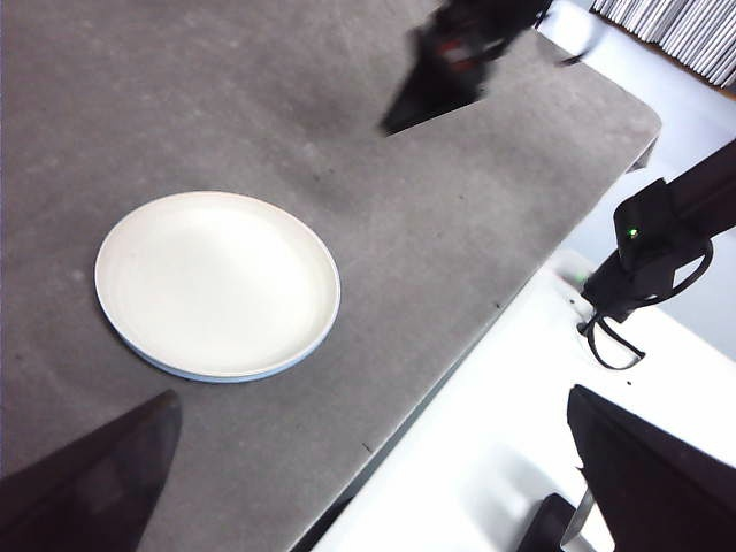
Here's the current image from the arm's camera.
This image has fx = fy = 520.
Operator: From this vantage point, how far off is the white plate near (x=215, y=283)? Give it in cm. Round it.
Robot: 49
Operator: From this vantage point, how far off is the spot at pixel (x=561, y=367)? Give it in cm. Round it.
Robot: 54
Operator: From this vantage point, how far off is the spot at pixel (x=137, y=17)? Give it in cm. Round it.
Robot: 71
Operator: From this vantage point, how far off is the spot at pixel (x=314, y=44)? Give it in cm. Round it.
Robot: 78
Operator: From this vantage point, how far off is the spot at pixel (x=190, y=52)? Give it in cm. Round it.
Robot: 69
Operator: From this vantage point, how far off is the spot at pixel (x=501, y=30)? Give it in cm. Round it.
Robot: 42
